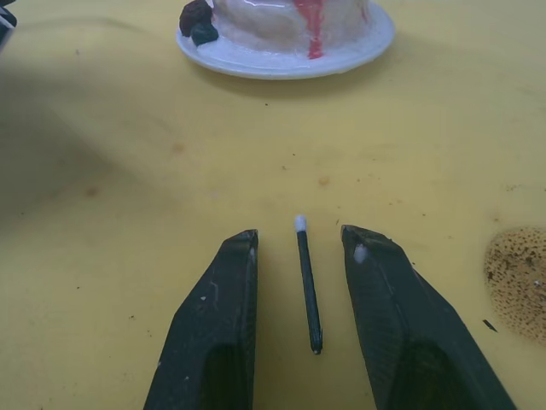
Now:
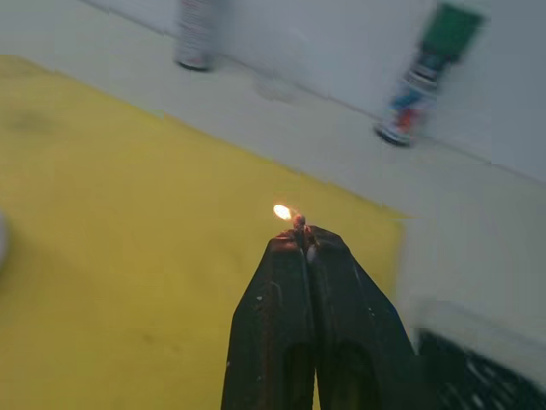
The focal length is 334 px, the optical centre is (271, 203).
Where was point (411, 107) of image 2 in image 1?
out of view
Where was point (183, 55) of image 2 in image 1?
out of view
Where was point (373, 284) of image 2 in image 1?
on the gripper
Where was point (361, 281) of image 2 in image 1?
on the gripper
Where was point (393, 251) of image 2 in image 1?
out of view
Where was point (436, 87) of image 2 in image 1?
out of view
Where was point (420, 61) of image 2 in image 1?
out of view
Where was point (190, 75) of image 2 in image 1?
out of view
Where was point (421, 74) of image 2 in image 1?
out of view
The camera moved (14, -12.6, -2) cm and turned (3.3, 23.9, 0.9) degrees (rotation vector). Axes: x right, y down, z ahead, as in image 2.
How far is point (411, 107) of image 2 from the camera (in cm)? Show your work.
Match in image 1: out of view, so can't triangulate
Depth by eye ≈ 48.1 cm
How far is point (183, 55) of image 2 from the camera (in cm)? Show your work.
Match in image 1: out of view, so can't triangulate
Depth by eye ≈ 52.8 cm
